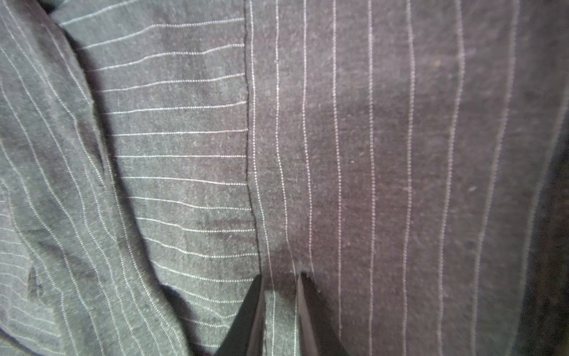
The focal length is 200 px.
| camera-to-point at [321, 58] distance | 79 mm |
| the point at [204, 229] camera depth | 105 mm |
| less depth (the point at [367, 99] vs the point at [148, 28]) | The point at [367, 99] |
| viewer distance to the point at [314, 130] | 84 mm |
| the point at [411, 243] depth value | 81 mm |
